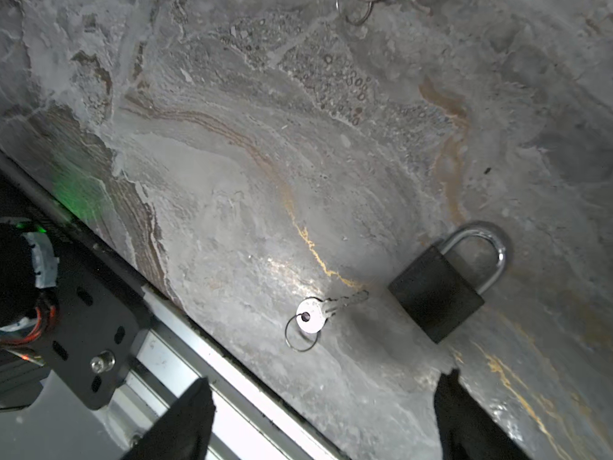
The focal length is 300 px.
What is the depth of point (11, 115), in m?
0.228
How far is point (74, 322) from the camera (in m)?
0.193
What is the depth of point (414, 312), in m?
0.136
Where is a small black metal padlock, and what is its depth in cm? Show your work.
Position in the image: (437, 297)
Opposite edges: (410, 315), (500, 237)
Size in pixels = sqrt((500 - 410)^2 + (315 - 237)^2) = 119 px
True size ≈ 5.3 cm
Distance from the camera = focal length * true size / size in pixels = 300 * 5.3 / 119 = 13.4 cm
